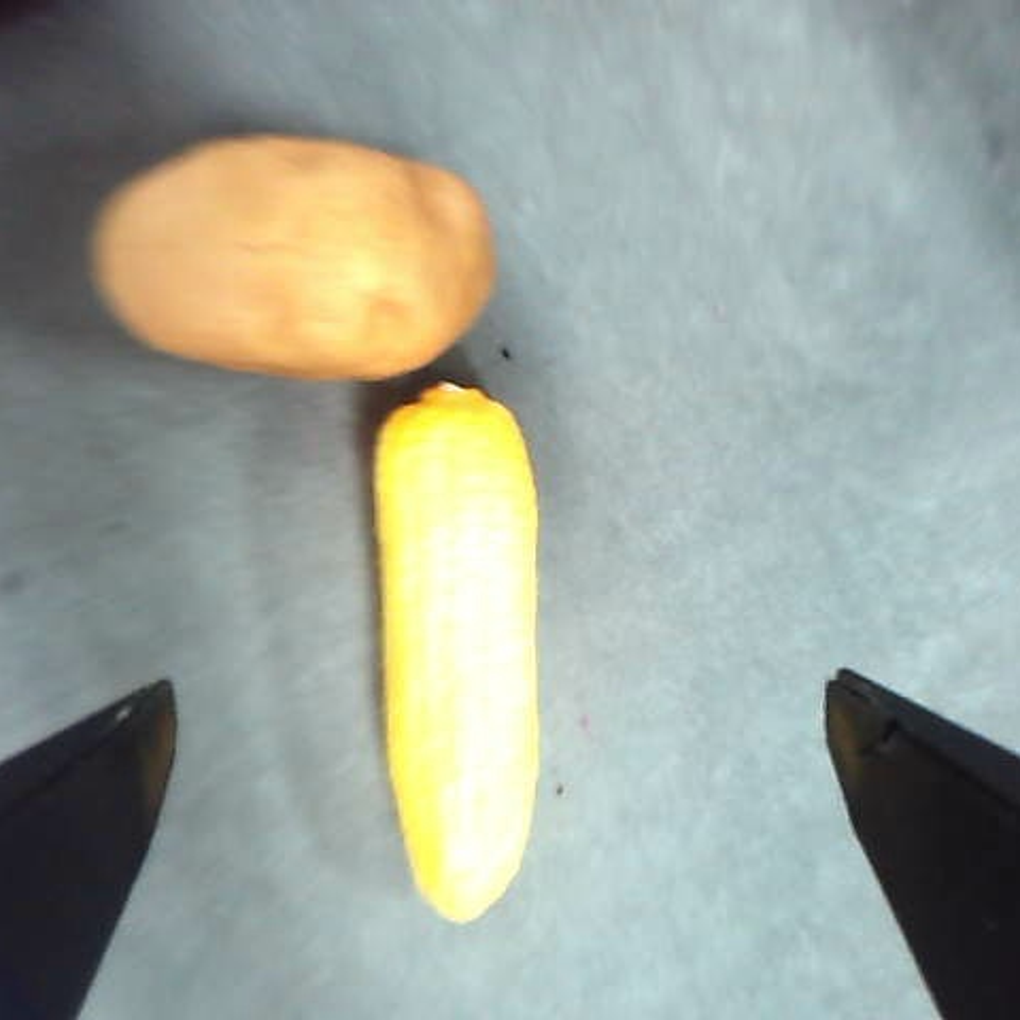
Tell me how wide the corn is. In millimeters, please.
40
Judging from the image, how far is the potato at (294,256) from the corn at (457,640)? In millimeters, please.
99
What is the true length of the corn, not its size in pixels? In millimeters, please.
138
